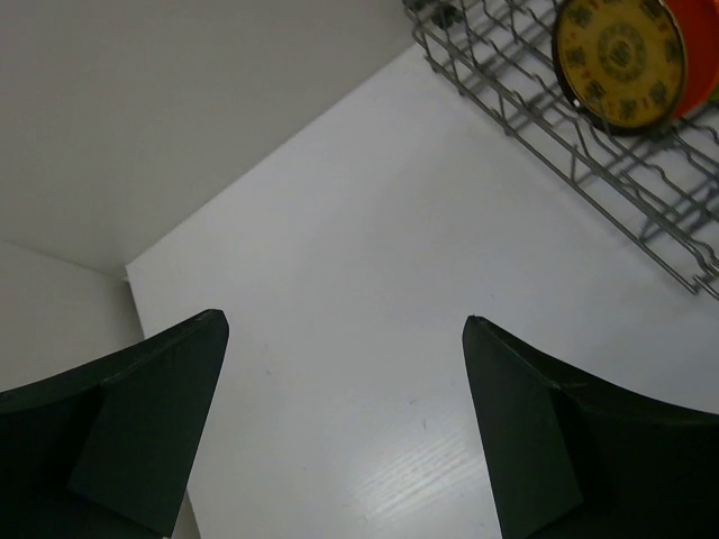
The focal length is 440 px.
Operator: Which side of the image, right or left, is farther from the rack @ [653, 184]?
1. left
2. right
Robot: 1.
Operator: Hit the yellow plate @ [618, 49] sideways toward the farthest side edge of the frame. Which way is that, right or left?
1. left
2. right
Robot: 1.
